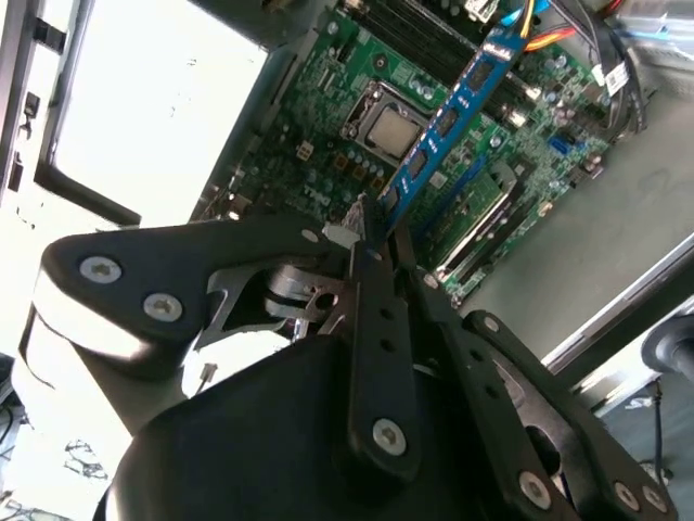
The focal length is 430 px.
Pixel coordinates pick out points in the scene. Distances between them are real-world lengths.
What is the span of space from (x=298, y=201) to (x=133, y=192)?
0.557 feet

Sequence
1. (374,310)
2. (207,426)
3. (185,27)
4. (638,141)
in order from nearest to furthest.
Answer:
(207,426), (374,310), (185,27), (638,141)

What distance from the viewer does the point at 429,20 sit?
0.989 feet

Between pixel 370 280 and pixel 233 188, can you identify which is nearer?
pixel 370 280

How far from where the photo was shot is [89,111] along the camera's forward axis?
21.3 centimetres

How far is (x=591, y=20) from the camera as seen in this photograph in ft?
0.82

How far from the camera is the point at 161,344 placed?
0.07 m

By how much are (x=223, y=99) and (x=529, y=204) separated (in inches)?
10.86

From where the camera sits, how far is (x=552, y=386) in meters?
0.11

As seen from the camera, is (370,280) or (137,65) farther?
(137,65)

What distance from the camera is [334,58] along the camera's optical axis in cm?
32.5

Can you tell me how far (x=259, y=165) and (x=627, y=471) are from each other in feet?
1.11

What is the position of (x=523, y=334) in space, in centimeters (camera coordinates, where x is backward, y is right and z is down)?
(-33.7, 14.0, 6.1)

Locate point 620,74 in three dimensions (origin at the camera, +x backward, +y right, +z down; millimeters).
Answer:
(-259, 168, -111)

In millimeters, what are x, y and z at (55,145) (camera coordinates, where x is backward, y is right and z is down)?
(-222, -151, -58)

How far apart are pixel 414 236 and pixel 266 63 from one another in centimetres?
22.7

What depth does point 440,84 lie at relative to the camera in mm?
330

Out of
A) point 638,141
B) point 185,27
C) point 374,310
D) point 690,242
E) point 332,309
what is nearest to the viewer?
point 374,310

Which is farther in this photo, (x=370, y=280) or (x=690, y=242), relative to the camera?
(x=690, y=242)

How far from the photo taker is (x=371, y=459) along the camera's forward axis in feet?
0.20

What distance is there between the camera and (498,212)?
0.31m

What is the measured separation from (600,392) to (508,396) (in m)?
0.51

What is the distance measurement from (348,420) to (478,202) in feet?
0.93
